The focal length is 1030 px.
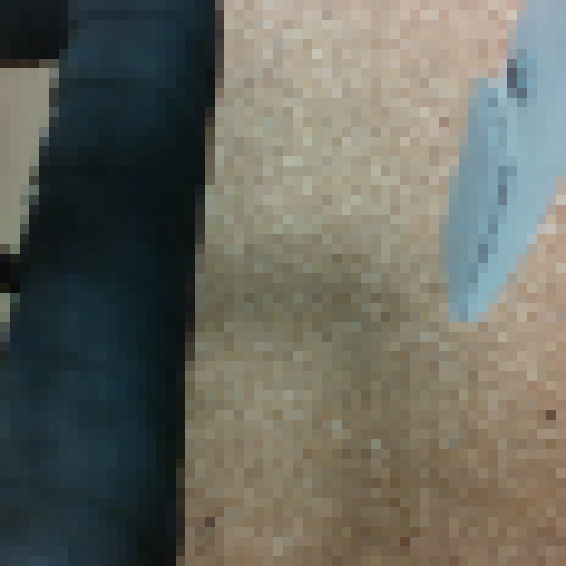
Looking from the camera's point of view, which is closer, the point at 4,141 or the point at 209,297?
the point at 4,141

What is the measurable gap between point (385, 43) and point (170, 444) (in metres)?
0.270

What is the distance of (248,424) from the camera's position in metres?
0.307

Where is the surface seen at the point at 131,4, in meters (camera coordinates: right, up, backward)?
(-0.027, 0.050, -0.182)

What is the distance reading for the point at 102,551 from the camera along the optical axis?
12.7cm

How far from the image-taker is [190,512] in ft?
0.972

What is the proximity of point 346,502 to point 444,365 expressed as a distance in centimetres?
5.0

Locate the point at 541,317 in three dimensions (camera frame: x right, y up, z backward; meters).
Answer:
(0.075, -0.010, -0.304)

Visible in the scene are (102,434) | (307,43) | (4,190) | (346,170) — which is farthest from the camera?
(307,43)

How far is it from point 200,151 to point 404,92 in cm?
20.6

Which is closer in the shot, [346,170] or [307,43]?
[346,170]

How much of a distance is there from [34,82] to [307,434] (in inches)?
5.06

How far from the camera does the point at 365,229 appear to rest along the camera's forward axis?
13.26 inches

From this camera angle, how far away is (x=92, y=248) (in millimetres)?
153

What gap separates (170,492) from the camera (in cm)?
13.9

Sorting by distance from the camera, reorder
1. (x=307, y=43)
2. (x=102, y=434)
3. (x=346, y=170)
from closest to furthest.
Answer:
(x=102, y=434)
(x=346, y=170)
(x=307, y=43)

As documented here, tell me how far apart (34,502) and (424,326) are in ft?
0.644

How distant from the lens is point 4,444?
0.136 meters

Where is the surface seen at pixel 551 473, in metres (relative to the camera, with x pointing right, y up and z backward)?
(0.071, -0.050, -0.277)

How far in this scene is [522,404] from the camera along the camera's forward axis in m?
0.290

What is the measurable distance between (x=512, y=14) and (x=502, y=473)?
0.178 m

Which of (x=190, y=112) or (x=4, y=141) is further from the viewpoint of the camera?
(x=4, y=141)

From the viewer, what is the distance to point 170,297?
0.501 feet
